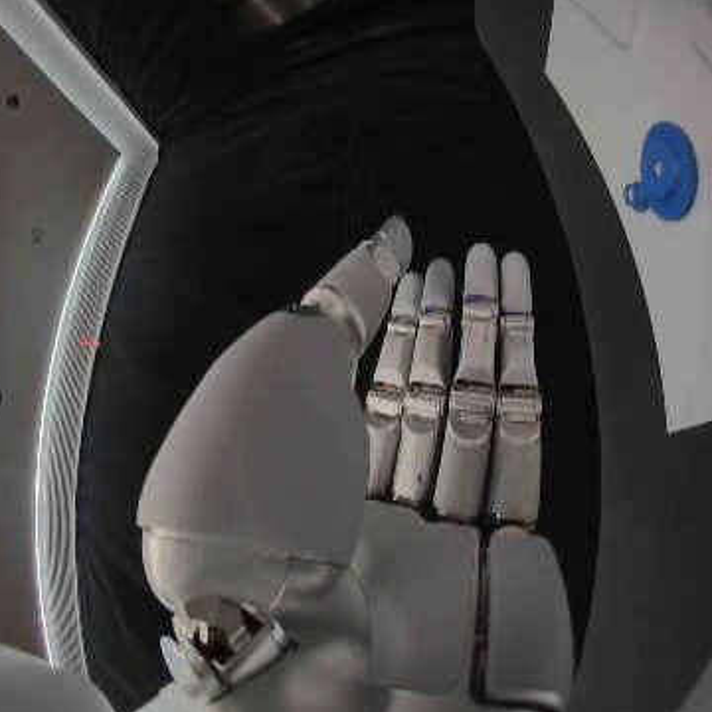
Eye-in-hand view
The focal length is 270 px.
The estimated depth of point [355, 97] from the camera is 0.85 m.
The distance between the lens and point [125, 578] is 0.76 m.
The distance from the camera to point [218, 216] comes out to 0.95 m.
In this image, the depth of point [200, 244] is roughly 0.95 m.
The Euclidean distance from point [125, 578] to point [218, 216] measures 1.35 m.
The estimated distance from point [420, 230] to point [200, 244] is 0.86 m.
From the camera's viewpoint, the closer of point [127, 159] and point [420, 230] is point [420, 230].
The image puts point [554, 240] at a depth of 0.55 m.
